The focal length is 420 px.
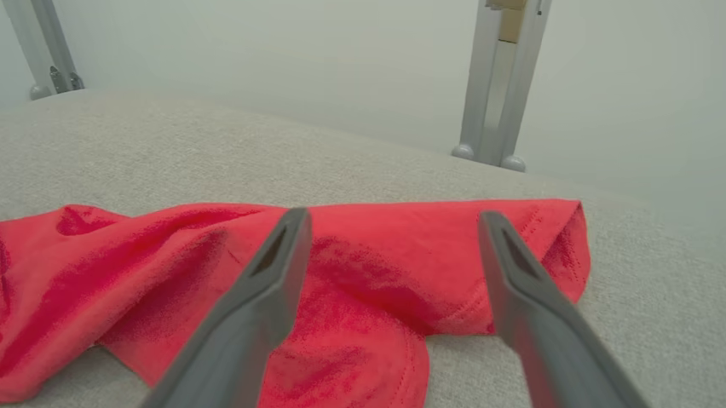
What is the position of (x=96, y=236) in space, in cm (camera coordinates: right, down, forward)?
(-16.2, 2.0, 25.9)

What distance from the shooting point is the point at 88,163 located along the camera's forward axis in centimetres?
40.2

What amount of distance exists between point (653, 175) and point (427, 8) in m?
0.439

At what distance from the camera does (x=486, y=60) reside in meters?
0.646

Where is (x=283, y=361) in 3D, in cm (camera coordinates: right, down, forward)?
(-3.7, 7.2, 19.7)

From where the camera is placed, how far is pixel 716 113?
1.808 feet

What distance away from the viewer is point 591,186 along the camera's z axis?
26.70 inches

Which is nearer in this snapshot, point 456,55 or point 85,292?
point 85,292

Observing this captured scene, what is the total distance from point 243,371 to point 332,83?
2.458 feet

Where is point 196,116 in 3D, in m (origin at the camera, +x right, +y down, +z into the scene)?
(-0.204, -0.107, 0.513)

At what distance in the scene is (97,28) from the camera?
94.0cm

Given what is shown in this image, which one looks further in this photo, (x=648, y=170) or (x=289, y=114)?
(x=289, y=114)

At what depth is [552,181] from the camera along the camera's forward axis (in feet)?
1.357

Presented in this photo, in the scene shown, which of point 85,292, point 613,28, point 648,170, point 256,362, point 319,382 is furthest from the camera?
point 648,170

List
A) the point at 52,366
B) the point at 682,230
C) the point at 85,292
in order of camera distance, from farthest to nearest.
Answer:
the point at 682,230, the point at 85,292, the point at 52,366

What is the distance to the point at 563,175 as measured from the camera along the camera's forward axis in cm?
68.9

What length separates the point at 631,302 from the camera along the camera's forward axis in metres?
0.266

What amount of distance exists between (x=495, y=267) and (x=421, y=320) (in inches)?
5.45

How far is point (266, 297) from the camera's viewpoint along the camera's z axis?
8.0 centimetres

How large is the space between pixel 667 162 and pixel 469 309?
583 mm

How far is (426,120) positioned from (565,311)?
2.258ft
